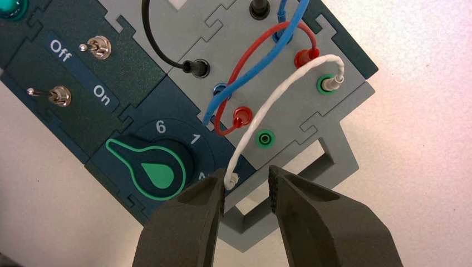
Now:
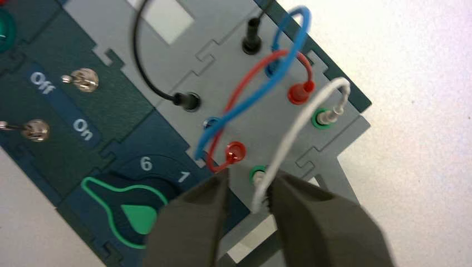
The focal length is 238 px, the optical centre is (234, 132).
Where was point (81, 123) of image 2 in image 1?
[99, 89]
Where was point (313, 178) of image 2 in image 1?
[316, 141]
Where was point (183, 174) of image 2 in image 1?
[194, 136]
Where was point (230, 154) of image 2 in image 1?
[237, 119]
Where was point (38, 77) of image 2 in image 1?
[56, 44]
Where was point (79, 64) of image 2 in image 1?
[93, 31]
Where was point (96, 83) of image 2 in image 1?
[109, 50]
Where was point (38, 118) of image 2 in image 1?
[61, 84]
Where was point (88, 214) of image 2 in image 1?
[113, 171]
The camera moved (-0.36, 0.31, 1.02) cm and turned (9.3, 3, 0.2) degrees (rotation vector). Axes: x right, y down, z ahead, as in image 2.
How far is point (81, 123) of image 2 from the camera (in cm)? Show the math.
Match in image 1: (99, 89)
Lens distortion: small
With the camera's turn undone = (99, 89) rotated by (-9.3, -3, -0.2) degrees = (84, 128)
Disparity in y = 128 - 123 = 5 px, too small to triangulate
Depth by eye ≈ 17.2 cm
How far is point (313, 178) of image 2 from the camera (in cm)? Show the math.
Match in image 1: (316, 141)
Lens distortion: small
With the camera's turn undone = (316, 141) rotated by (-9.3, -3, -0.2) degrees = (304, 180)
Disparity in x = 304 - 313 = -9 px, too small to triangulate
Depth by eye ≈ 16.6 cm
